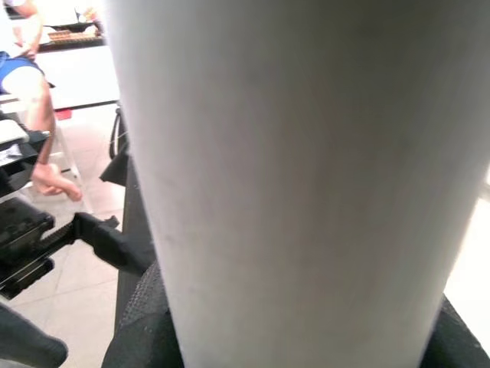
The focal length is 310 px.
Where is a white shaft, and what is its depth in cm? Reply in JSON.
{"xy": [298, 185], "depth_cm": 4.2}
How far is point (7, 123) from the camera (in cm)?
19.2
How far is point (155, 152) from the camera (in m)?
0.046
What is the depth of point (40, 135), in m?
0.210
